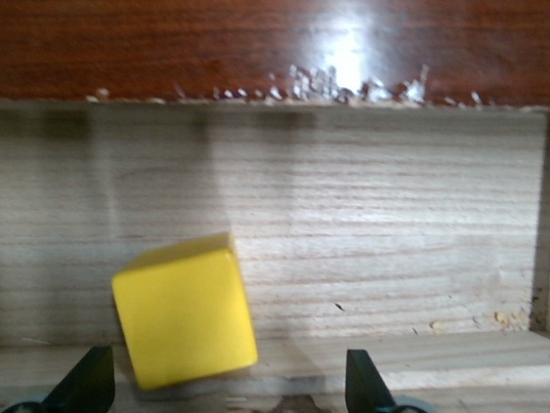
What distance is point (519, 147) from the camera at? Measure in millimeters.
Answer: 217 millimeters
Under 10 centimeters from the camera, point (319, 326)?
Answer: no
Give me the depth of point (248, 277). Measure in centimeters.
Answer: 20.5 centimeters
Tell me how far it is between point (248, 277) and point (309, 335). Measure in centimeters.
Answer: 4.6 centimeters
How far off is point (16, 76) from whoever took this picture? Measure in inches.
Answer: 4.2 inches
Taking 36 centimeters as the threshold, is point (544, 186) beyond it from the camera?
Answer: no
